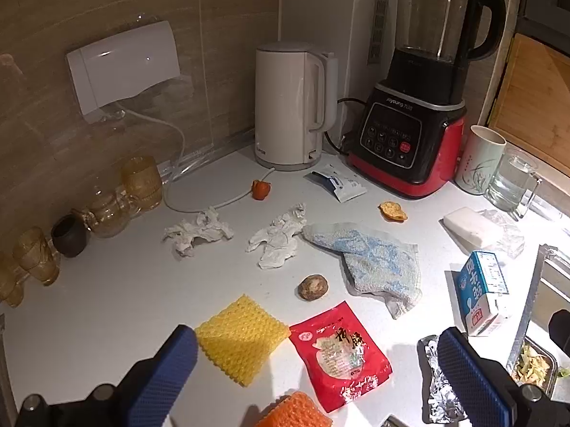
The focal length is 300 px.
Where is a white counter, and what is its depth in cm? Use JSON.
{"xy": [129, 294], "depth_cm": 37.0}
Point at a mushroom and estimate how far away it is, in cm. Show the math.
Position in the image: (313, 286)
Endpoints: (299, 296), (325, 279)
Span in the image = √((325 − 299)² + (296 − 279)²) = 31 px
True span ≈ 4.0 cm
Distance = focal length × true span / span in the image = 300 × 4.0 / 31 = 38.7 cm
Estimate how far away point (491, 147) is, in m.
0.493
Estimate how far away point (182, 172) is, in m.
0.570
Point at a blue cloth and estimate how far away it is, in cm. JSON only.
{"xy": [370, 262], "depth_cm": 39.5}
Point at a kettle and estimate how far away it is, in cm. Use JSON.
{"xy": [291, 104], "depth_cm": 49.4}
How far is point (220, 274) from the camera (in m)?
0.408
